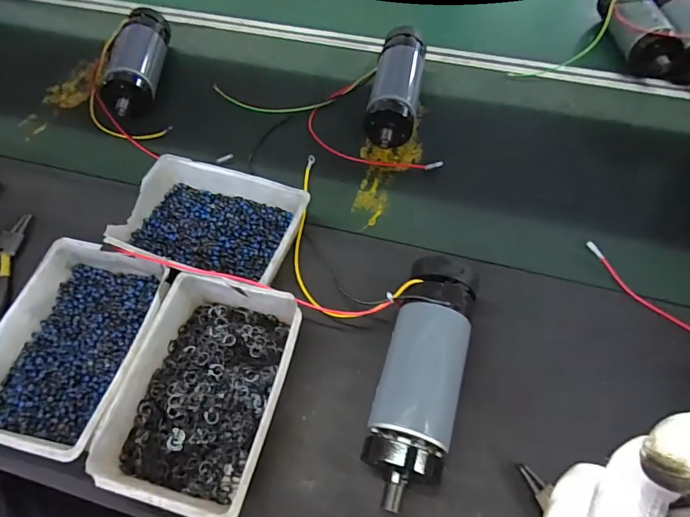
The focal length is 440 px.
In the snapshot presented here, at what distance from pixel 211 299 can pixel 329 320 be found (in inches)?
5.35

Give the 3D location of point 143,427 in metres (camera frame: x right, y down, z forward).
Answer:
(-0.189, 0.159, 0.414)

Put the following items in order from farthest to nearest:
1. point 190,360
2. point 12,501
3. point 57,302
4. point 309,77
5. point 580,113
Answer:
point 309,77, point 580,113, point 12,501, point 57,302, point 190,360

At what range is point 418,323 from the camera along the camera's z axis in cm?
41.5

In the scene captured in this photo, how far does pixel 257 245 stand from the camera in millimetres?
535

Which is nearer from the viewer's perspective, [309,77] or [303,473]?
[303,473]

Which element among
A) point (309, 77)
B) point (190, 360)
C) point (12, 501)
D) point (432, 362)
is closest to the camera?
point (432, 362)

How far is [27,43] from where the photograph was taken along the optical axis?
92.4cm

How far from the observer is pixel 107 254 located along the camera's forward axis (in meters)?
0.487

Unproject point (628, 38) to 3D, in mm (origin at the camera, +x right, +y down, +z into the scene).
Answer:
(479, -372, 746)

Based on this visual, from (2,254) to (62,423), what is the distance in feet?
0.814

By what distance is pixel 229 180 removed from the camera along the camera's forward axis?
0.565 meters

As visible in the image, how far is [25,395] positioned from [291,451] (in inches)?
10.48

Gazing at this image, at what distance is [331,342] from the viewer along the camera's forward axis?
47.2 centimetres

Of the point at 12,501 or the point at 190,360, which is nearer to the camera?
the point at 190,360

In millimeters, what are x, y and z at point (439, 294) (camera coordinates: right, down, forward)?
(90, 34, 421)

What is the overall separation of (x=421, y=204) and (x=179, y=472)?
0.419 m

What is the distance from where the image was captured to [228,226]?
55.1cm

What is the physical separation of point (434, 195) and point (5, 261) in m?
0.549

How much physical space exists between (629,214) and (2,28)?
121.0cm

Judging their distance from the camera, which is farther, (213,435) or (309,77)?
(309,77)

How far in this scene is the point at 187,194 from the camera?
0.580 meters

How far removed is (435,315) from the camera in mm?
414
